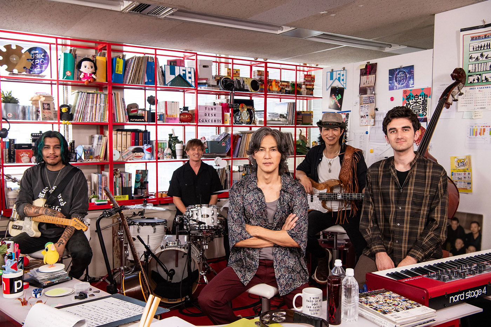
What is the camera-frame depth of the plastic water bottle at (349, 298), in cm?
158.9
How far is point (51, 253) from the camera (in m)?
2.273
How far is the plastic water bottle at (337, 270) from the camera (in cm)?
173.8
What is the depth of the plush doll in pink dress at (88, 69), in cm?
418.4
